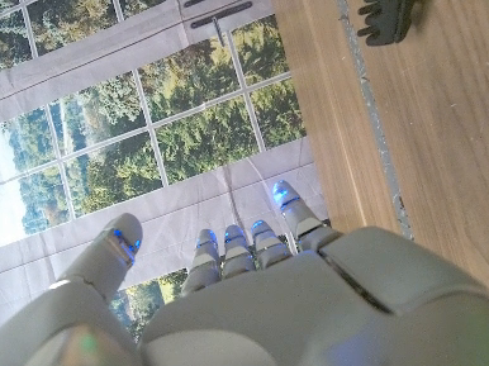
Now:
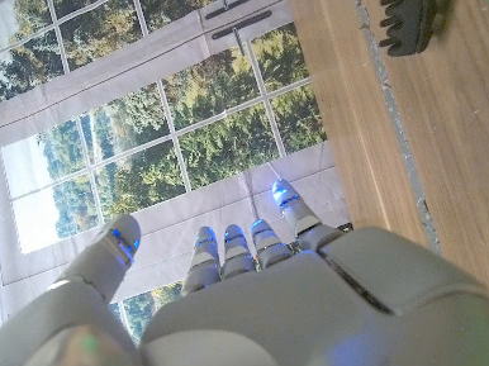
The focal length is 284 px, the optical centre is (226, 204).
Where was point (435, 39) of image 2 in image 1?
[413, 29]
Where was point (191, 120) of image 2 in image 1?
[169, 112]
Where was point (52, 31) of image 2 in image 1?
[19, 11]
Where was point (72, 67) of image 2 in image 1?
[41, 52]
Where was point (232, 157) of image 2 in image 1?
[211, 151]
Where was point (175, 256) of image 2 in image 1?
[151, 252]
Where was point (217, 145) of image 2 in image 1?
[195, 138]
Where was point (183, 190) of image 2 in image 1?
[159, 185]
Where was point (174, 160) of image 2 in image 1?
[150, 153]
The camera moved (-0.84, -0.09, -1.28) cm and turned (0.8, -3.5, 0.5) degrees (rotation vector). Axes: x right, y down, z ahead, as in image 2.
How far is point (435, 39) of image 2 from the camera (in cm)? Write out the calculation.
In image 1: (413, 29)
Lens distortion: small, but non-square pixels can throw off triangulation
Depth ≈ 19.3 cm
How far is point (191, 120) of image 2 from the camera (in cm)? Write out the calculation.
In image 1: (169, 112)
Lens distortion: small, but non-square pixels can throw off triangulation
Depth ≈ 57.5 cm
